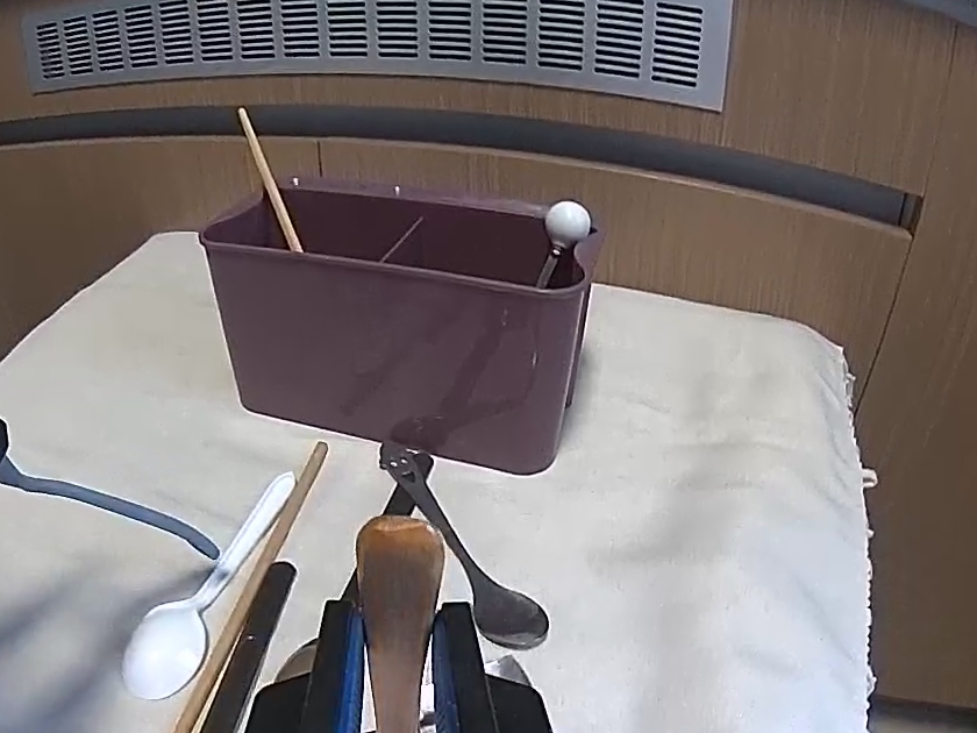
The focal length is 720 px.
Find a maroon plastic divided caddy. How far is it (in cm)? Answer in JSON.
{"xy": [401, 357], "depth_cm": 33.0}
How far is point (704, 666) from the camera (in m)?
0.249
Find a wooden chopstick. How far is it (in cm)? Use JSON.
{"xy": [278, 533], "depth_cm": 32.5}
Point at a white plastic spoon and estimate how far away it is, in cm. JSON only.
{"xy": [169, 648], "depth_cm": 27.6}
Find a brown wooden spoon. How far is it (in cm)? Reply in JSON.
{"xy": [398, 613], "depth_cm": 12.0}
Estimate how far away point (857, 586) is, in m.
0.276
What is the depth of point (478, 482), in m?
0.347
